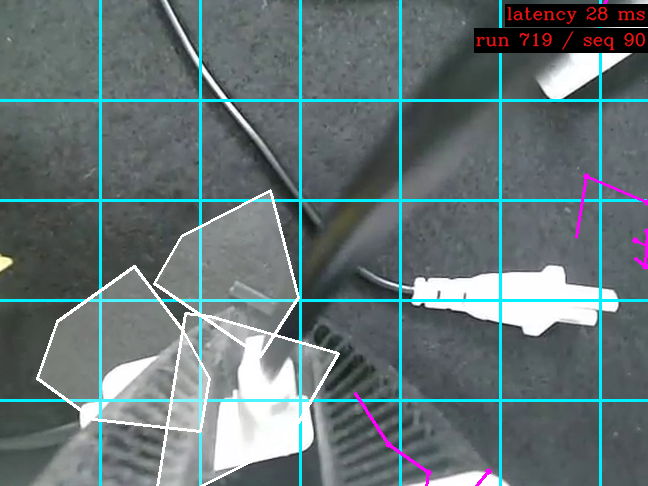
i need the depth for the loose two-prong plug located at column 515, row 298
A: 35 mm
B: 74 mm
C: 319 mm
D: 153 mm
D
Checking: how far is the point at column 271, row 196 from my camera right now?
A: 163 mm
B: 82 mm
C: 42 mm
A
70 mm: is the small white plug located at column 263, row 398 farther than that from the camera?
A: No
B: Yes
B
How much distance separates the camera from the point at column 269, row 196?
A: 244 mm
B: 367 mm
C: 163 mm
C
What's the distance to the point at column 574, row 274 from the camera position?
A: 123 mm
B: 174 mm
B
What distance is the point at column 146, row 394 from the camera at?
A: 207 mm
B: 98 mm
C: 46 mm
B
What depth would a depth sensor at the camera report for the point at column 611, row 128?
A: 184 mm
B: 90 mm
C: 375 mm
A
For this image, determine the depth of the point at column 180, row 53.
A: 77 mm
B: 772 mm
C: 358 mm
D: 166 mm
D
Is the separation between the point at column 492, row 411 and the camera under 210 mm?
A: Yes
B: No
A
